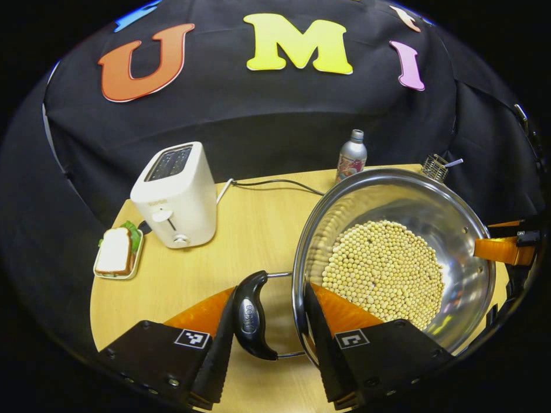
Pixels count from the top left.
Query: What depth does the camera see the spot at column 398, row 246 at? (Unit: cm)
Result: 19.5 cm
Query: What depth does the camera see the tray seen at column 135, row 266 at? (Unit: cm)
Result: 25.4 cm
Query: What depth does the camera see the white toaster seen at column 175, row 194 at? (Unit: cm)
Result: 21.9 cm
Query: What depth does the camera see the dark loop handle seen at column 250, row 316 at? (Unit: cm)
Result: 10.3 cm
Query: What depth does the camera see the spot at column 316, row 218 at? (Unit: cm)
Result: 15.1 cm
